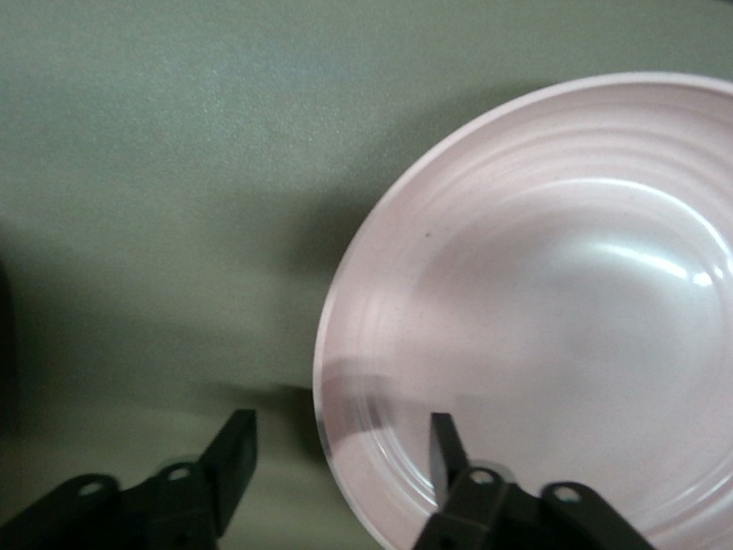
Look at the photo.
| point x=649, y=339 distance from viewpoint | 17.1 cm |
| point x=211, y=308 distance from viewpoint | 17.0 cm |
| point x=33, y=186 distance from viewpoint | 15.9 cm |
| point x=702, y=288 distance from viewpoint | 16.5 cm |
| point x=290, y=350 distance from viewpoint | 17.3 cm |
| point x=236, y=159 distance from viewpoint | 15.7 cm |
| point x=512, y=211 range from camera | 16.0 cm |
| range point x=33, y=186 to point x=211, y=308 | 7.7 cm |
